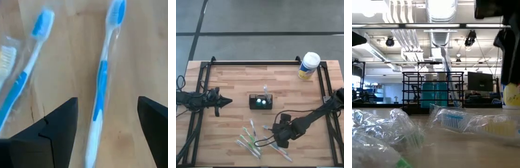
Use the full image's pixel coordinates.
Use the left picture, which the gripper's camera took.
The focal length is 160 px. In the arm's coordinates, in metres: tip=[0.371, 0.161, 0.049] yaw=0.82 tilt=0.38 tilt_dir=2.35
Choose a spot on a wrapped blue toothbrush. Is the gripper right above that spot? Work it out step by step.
Wrapped blue toothbrush: pixel (102, 86)
Where the gripper would land: (105, 97)
Error right in the image ≈ -0.004 m
Error up in the image ≈ 0.011 m
Image right, in the arm's axes = (cos(yaw), sin(yaw)) = (cos(0.82), sin(0.82)) = (0.682, 0.731)
Image up, in the arm's axes = (-sin(yaw), cos(yaw)) = (-0.731, 0.682)
Move = error right * image right + error up * image up = -0.004 * (0.682, 0.731) + 0.011 * (-0.731, 0.682) = (-0.011, 0.005) m
Goal = tip + move = (0.371, 0.161) + (-0.011, 0.005) = (0.360, 0.166) m
Distance to move = sqrt((-0.011)^2 + 0.005^2) = 0.012 m
Lined up (within 0.02 m)? 0.012 < 0.02, so yes
